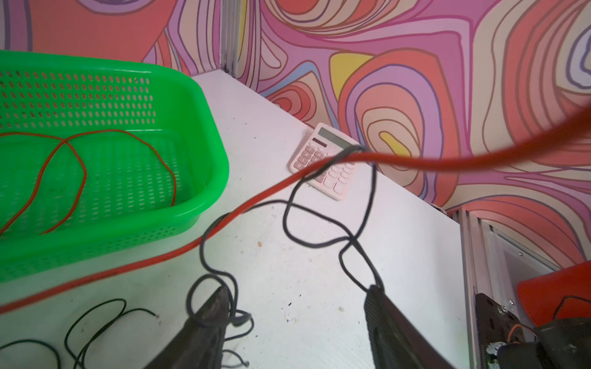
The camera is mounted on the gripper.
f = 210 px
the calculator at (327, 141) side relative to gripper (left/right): Right.
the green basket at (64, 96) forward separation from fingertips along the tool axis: 243 millimetres.
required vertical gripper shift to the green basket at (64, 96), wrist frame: 58 millimetres up.
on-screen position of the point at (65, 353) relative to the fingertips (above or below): Below.
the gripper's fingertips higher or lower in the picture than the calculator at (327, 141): Lower.
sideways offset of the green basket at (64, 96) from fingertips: 315 millimetres left.
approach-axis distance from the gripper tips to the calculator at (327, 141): 380 millimetres.
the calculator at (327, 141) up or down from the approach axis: Down.
